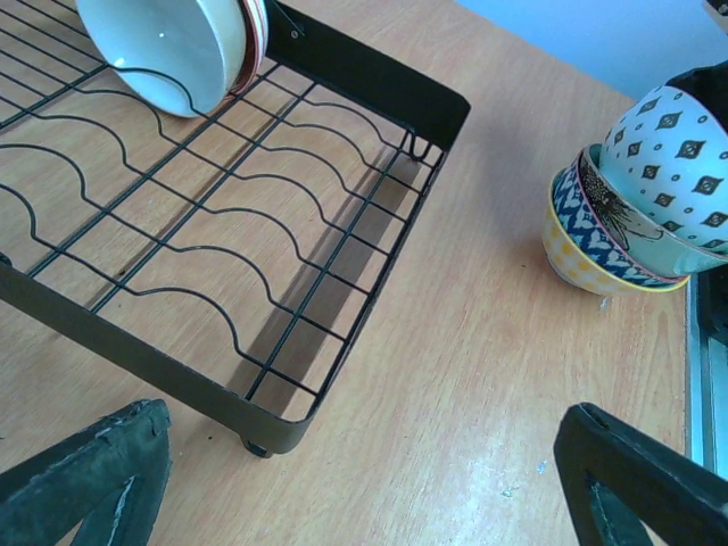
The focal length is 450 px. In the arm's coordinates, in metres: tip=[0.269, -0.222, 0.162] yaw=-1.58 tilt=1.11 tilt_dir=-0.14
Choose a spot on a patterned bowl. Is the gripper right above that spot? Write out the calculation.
Patterned bowl: at (651, 243)
Going straight down, the gripper lands at: (281, 520)
Error right in the picture ~ 0.202 m
Error up in the picture ~ 0.151 m
Picture right, in the arm's axes = (cos(yaw), sin(yaw)) = (cos(-1.58), sin(-1.58)) = (-0.009, -1.000)
Picture up, in the arm's axes = (-sin(yaw), cos(yaw)) = (1.000, -0.009)
Move = error right * picture right + error up * picture up = 0.202 * (-0.009, -1.000) + 0.151 * (1.000, -0.009) = (0.149, -0.203) m
New position = tip + move = (0.269, -0.222) + (0.149, -0.203) = (0.418, -0.425) m
Length of the move = sqrt(0.149**2 + (-0.203)**2) = 0.252 m
Lined up (within 0.02 m)? 0.252 >= 0.02, so no
